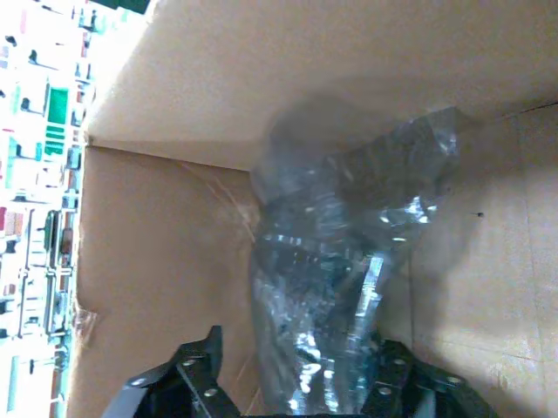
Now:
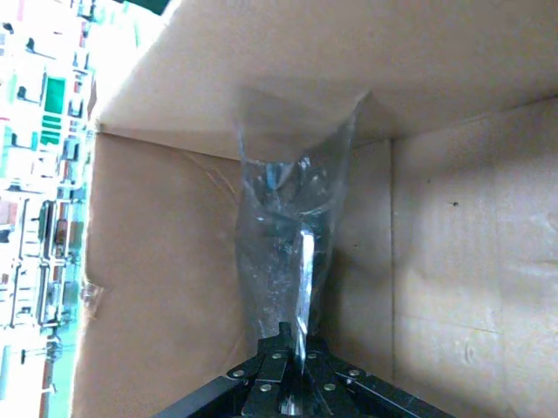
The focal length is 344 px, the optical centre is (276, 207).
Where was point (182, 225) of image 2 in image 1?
[182, 242]
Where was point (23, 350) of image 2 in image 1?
[32, 360]
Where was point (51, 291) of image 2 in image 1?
[57, 300]
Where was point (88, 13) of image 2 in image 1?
[89, 24]
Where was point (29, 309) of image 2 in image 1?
[36, 319]
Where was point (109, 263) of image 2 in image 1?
[103, 287]
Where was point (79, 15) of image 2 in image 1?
[80, 26]
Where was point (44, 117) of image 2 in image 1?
[48, 128]
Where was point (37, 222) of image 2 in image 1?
[42, 232]
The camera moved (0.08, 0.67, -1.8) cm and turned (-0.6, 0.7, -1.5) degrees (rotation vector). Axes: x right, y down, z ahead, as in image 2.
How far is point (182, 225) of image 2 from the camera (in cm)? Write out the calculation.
In image 1: (182, 242)
Lens distortion: small
Without the rotation = (182, 242) rotated by (0.6, -0.7, 1.5) degrees = (177, 236)
Disparity in y = 236 − 225 = 11 px
Pixels from centre = 236 − 207 = 29 px
Depth = (focal length × move down − pixels from centre × move ahead) / disparity = (344 × 0.67 − 29 × (-1.8)) / 11 = (230.48 − (-52.2)) / 11 = 282.68 / 11 = 25.7 cm
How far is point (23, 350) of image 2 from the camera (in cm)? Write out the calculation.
In image 1: (32, 360)
Lens distortion: small
Without the rotation = (32, 360) rotated by (0.6, -0.7, 1.5) degrees = (23, 351)
Disparity in y = 351 − 350 = 1 px, too small to triangulate
Depth ≈ 582.0 cm
